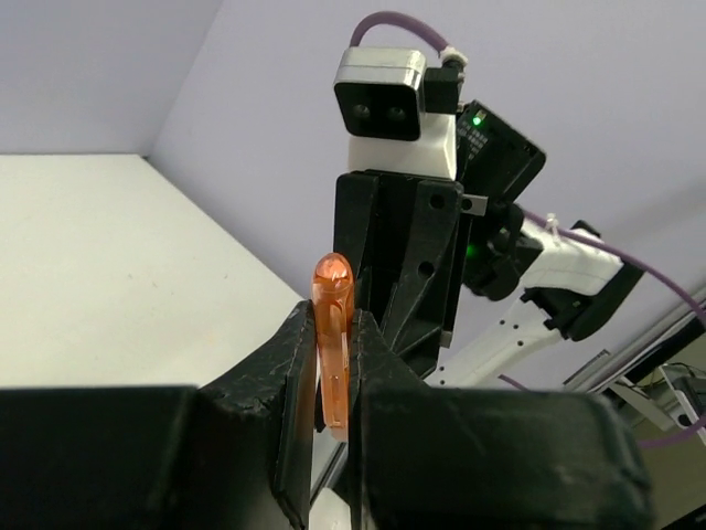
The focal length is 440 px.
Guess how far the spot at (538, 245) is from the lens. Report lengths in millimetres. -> 366 mm
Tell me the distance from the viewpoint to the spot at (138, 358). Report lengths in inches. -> 21.5 in
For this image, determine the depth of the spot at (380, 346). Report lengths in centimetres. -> 10.5 cm
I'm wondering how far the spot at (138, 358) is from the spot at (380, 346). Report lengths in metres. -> 0.531 m
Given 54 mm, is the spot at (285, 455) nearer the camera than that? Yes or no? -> no
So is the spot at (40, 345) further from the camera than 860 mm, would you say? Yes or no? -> no
